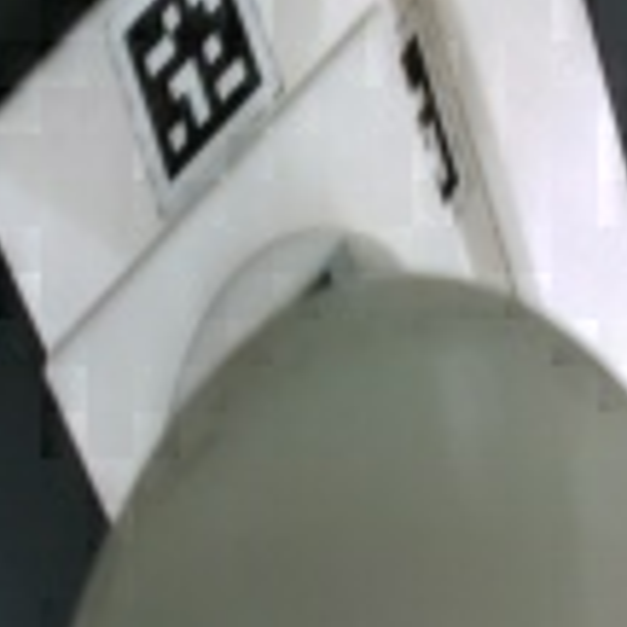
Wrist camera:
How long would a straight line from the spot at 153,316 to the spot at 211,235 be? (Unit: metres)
0.011 m.
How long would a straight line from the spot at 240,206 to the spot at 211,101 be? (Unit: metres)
0.044 m.
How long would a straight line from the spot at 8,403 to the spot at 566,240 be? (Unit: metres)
0.115 m.
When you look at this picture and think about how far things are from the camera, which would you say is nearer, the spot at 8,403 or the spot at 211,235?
The spot at 211,235.
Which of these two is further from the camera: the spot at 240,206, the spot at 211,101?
The spot at 211,101.
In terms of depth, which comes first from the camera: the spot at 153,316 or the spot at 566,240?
The spot at 153,316.
